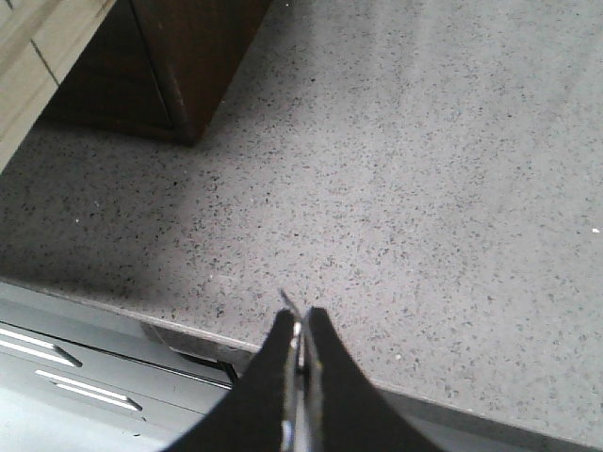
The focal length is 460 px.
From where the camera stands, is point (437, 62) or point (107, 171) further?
point (437, 62)

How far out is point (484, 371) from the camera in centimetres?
23.5

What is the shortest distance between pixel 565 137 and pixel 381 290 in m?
0.176

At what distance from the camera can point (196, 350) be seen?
0.265m

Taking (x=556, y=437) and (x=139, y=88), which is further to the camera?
(x=139, y=88)

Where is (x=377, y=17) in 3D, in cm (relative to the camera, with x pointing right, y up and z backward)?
(6.4, 17.6, -41.0)

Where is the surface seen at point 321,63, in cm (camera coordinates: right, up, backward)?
(1.4, 12.4, -37.5)

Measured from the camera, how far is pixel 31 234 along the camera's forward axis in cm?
28.7

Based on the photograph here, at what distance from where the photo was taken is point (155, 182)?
308mm

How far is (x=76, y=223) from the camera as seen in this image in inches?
11.47

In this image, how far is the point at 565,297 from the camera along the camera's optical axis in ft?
0.840

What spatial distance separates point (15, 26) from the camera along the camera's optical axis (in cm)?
16.7

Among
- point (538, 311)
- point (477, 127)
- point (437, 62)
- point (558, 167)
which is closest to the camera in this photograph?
point (538, 311)

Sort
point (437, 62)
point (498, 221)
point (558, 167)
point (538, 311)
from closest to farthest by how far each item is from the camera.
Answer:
point (538, 311) → point (498, 221) → point (558, 167) → point (437, 62)

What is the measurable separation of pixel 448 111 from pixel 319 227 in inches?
5.44

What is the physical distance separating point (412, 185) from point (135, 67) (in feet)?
0.606

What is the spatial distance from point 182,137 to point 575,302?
0.261 m

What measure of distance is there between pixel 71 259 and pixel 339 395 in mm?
247

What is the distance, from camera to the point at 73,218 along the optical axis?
0.962 ft

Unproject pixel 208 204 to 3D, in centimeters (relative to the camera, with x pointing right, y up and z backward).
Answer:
(-6.2, 0.7, -29.7)

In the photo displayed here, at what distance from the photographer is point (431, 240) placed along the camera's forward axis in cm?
27.8

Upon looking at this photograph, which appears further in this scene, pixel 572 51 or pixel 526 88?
pixel 572 51

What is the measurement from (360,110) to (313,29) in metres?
0.107
